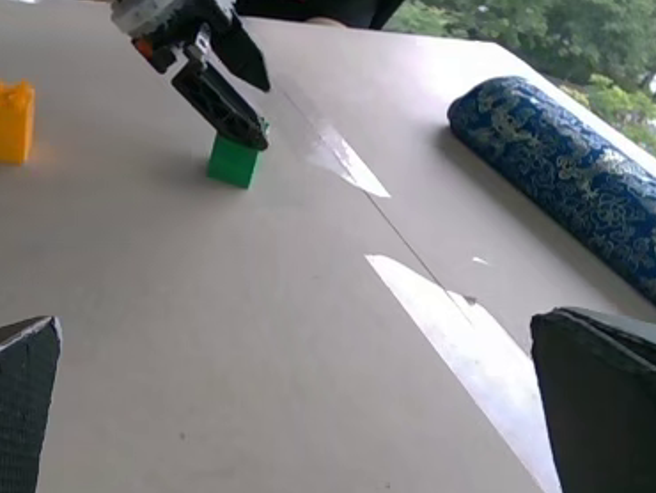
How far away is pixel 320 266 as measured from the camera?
1.392 feet

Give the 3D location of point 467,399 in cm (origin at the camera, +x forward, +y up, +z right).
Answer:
(36.9, -7.9, 7.1)

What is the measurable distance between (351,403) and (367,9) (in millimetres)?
760

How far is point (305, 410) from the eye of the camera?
1.071ft

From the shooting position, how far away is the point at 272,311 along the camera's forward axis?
37.8 centimetres

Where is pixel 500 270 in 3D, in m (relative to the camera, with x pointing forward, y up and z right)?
(0.485, -0.016, 0.114)

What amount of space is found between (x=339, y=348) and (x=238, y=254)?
8.5cm

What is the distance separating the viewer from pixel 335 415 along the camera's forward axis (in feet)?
1.080

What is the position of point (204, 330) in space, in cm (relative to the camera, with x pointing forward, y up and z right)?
(34.8, -4.3, -6.2)

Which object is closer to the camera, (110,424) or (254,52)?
(110,424)

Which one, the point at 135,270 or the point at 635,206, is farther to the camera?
the point at 635,206

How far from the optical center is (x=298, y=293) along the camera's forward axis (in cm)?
39.7

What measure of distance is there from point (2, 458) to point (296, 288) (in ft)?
1.070

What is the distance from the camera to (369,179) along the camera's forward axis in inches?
21.04

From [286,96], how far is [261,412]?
36.2 cm

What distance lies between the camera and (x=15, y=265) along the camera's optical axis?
0.343m

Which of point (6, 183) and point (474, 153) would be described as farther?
point (474, 153)

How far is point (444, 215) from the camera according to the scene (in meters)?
0.524

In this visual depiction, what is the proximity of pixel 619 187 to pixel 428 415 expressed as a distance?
28.6 cm

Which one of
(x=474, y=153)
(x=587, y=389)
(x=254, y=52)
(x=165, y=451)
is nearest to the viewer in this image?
(x=587, y=389)

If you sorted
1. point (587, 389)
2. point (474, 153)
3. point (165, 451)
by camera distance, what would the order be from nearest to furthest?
point (587, 389), point (165, 451), point (474, 153)

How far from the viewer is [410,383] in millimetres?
365

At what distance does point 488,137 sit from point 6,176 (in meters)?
0.393
